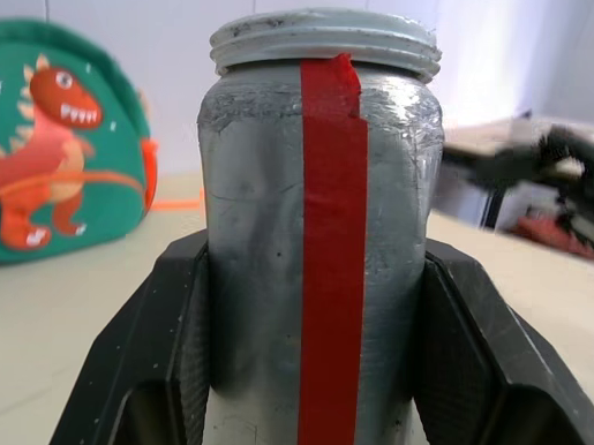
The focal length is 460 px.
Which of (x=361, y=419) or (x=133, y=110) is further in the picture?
(x=133, y=110)

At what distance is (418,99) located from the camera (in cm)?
7.3

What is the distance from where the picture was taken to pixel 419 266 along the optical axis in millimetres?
77

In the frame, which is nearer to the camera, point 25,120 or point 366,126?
point 366,126

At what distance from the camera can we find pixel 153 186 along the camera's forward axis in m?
0.607

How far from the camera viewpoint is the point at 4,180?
45.6 centimetres

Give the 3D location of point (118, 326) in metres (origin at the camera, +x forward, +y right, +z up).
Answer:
(0.065, -0.026, -0.015)

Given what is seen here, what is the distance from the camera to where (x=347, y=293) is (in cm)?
7.1

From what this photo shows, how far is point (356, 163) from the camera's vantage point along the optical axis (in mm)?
68

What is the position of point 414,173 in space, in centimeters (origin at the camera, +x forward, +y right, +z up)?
(7.2, 1.8, 0.8)

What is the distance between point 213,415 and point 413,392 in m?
0.037

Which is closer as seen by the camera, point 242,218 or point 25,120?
point 242,218

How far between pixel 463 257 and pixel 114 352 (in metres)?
0.058

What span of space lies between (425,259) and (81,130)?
1.747 ft

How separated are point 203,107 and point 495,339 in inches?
2.30

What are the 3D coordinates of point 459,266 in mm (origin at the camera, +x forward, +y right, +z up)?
(77, 27, -7)

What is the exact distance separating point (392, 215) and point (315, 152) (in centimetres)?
1.5

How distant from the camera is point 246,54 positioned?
0.239ft

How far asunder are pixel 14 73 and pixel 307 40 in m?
0.535

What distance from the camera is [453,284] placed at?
0.073 meters

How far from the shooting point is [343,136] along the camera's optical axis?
6.7cm
